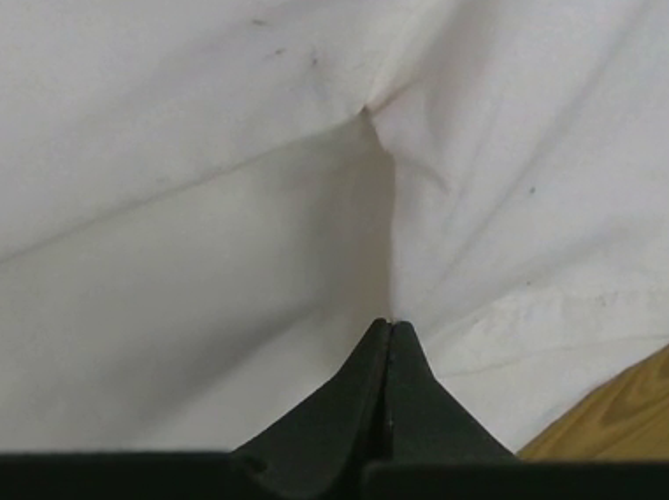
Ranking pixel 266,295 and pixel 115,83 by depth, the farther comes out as pixel 266,295.
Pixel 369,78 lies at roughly 14.8 centimeters from the camera.
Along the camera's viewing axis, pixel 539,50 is 15.2 centimeters out.
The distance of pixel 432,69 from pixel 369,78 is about 1.4 centimeters.
